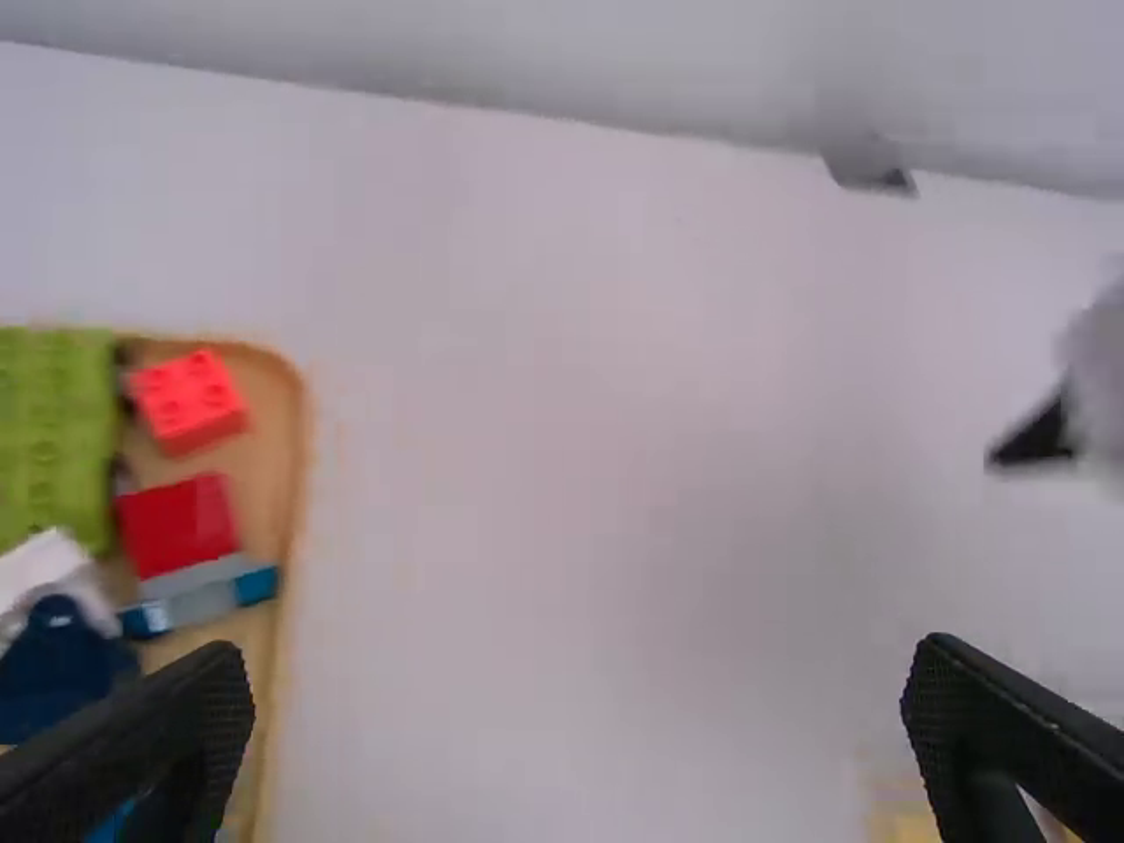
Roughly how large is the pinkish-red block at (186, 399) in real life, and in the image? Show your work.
Real span ~ 3.6 cm
Edges: (170, 360), (207, 445)
Span in pixels = sqrt((207 - 170)**2 + (445 - 360)**2) = 93 px
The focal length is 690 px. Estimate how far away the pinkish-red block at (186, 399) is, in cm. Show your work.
Depth = focal length * real span / span in pixels = 690 * 3.6 / 93 = 26.7 cm
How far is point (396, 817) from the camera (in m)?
0.23
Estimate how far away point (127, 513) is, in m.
0.23
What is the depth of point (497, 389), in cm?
31.8
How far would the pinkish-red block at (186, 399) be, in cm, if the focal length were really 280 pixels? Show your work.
Depth = focal length * real span / span in pixels = 280 * 3.6 / 93 = 10.8 cm
